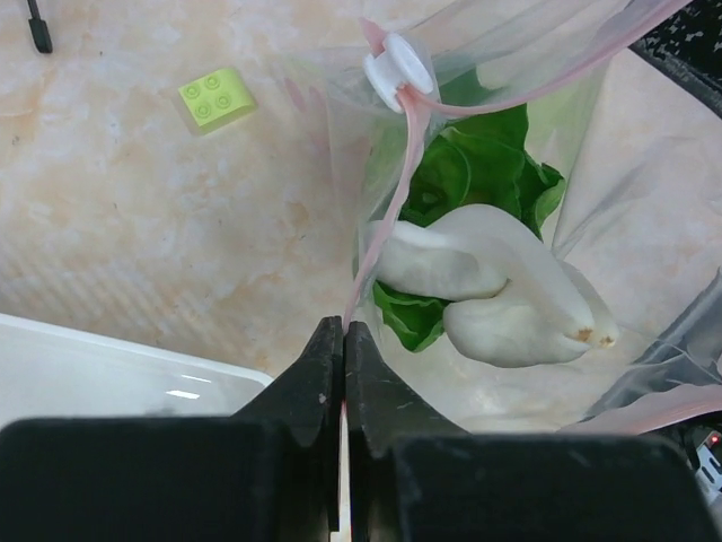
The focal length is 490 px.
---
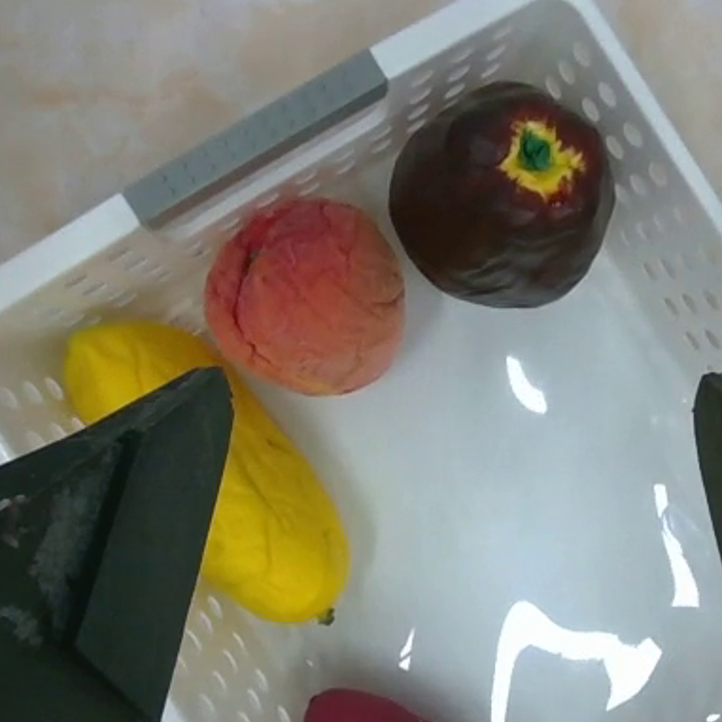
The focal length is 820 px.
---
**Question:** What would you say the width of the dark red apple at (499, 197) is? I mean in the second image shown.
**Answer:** Best guess: 67 mm.

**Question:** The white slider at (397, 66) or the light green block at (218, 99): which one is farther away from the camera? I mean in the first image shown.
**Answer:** It would be the light green block.

